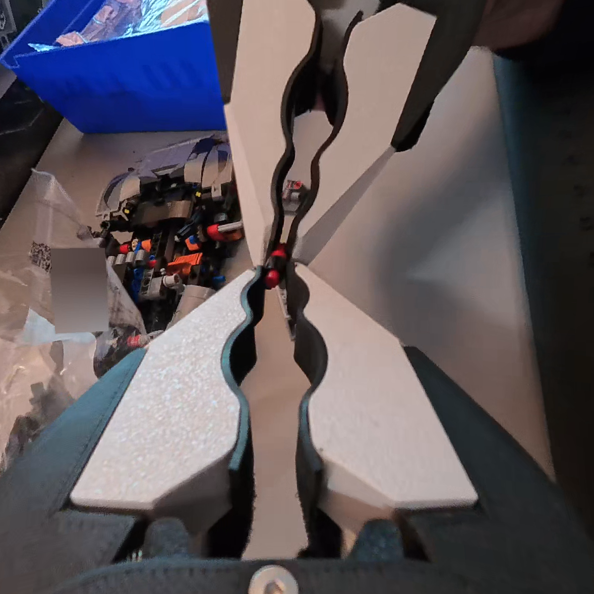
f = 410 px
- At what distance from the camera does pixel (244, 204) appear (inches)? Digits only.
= 5.9
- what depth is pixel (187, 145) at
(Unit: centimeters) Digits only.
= 33.1
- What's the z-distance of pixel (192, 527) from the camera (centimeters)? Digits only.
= 6.7
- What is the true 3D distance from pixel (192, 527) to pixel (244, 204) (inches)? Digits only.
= 4.4
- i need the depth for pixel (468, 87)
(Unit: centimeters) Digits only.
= 32.0
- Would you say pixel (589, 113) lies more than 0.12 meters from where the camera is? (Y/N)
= Y.
